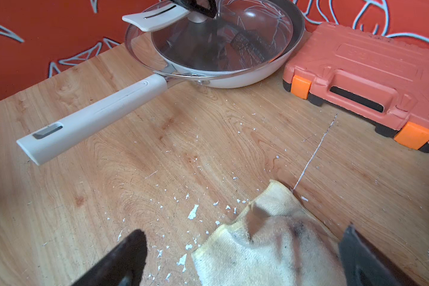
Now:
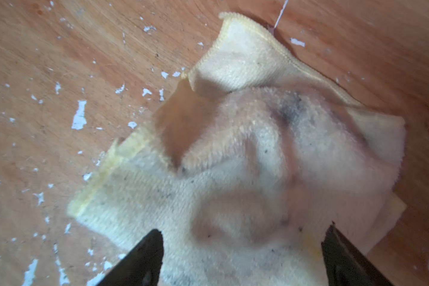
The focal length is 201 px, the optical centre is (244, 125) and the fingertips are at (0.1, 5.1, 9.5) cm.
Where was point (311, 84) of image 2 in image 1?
[310, 221]
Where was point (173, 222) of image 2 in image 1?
[232, 280]
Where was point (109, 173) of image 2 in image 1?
[214, 240]
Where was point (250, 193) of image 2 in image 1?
[274, 273]
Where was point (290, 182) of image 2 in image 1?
[296, 271]
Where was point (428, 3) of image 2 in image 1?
[370, 193]
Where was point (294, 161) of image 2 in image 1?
[299, 259]
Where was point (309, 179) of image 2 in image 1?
[306, 272]
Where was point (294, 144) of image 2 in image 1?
[299, 248]
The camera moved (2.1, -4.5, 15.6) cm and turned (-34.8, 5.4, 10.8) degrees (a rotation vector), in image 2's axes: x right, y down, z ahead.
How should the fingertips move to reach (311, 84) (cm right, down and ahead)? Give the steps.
In image 1: (310, 221)
Lens distortion: small
With the camera's turn undone = (310, 221) rotated by (34.8, -5.4, -10.8) degrees = (289, 81)
Disparity in x = 289 - 311 = -22 px
Pixels from centre = 289 - 244 = 45 px
Depth = (focal length · move right - pixels from centre · move ahead) / disparity = (201 · 2.1 - 45 · 15.6) / (-22) = (422.1 - 702) / (-22) = -279.9 / (-22) = 12.7 cm
Right of the camera ≈ 4.3 cm
Down from the camera ≈ -2.4 cm
Offset = (right, down, depth) - fingertips = (4.3, -2.4, 12.7) - (0.1, 5.1, 9.5) = (4.2, -7.5, 3.2) cm
Between the fingers? no
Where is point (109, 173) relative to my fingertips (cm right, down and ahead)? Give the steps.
In image 1: (214, 240)
Lens distortion: small
With the camera's turn undone = (214, 240) rotated by (34.8, -5.4, -10.8) degrees = (208, 113)
Disparity in x = 208 - 109 = 99 px
Pixels from centre = 208 - 244 = -36 px
Depth = (focal length · move right - pixels from centre · move ahead) / disparity = (201 · 2.1 - (-36) · 15.6) / 99 = (422.1 - (-561.6)) / 99 = 983.7 / 99 = 9.9 cm
Right of the camera ≈ -6.7 cm
Down from the camera ≈ 2.2 cm
Offset = (right, down, depth) - fingertips = (-6.7, 2.2, 9.9) - (0.1, 5.1, 9.5) = (-6.8, -2.9, 0.4) cm
Between the fingers? no
